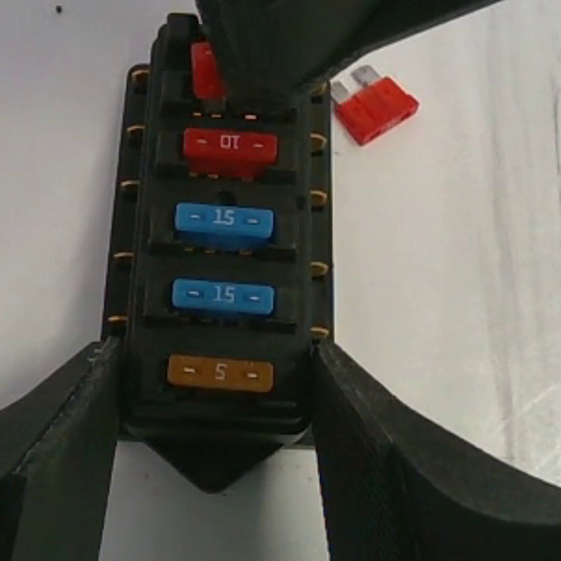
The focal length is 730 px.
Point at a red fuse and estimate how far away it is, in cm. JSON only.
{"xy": [218, 151], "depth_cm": 15.4}
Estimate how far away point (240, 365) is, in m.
0.141
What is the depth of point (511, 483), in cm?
7.5
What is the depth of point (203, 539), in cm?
15.9
